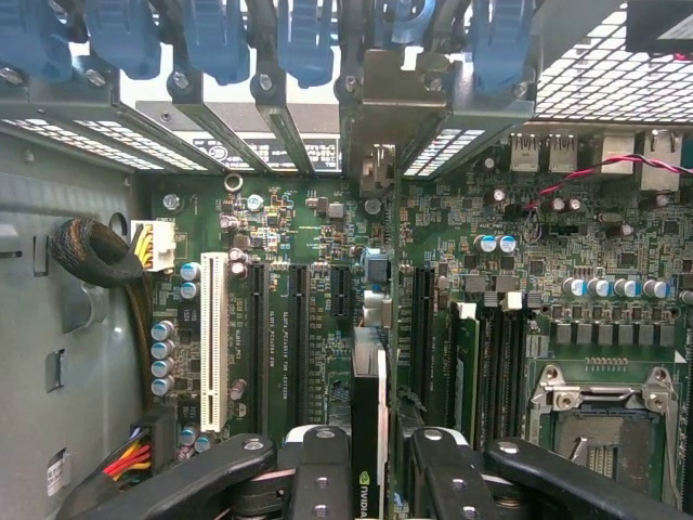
Q1. Say the depth of the green motherboard at (x=455, y=238).
A1. The camera is 8 inches from the green motherboard at (x=455, y=238).

Q2. How much distance separates the camera from pixel (x=596, y=118)?
A2. 7 inches or so.

Q3. In this photo, does pixel (x=67, y=173) lie less than 4.2 inches from the point the shot was taken from?
A3. no

Q4. Pixel (x=190, y=99) is how far from the camera?
A4. 4 inches or so.

